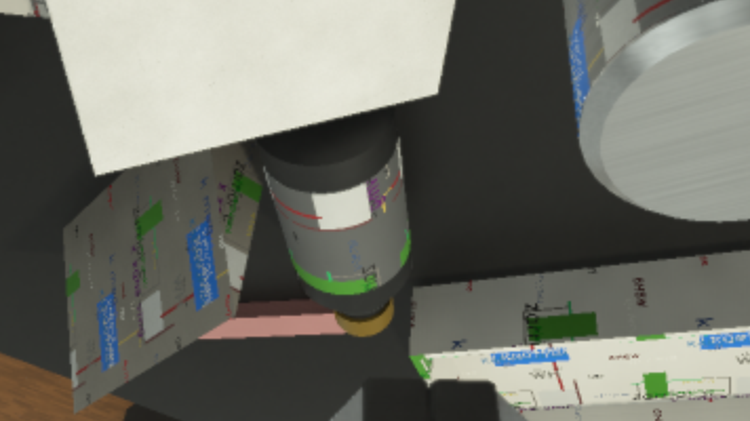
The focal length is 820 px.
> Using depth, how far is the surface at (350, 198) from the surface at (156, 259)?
Around 10 cm.
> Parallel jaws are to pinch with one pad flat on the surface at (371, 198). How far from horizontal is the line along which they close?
Around 49°.
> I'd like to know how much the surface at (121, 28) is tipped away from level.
Around 27°.
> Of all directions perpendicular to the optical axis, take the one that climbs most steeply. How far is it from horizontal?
Around 52°.
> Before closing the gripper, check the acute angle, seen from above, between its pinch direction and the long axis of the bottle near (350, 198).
Around 83°.
